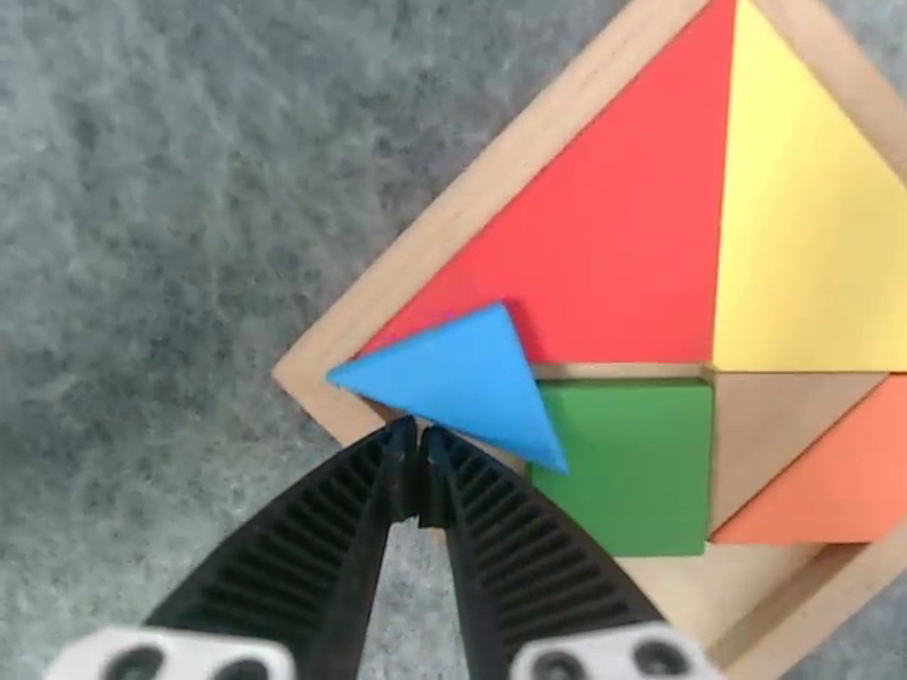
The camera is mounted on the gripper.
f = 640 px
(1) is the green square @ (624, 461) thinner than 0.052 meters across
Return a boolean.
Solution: True
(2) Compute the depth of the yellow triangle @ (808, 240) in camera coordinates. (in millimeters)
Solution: 121
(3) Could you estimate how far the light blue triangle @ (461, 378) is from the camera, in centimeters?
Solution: 12.4
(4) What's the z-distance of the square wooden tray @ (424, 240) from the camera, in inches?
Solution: 4.8
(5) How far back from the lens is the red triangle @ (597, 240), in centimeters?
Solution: 12.2
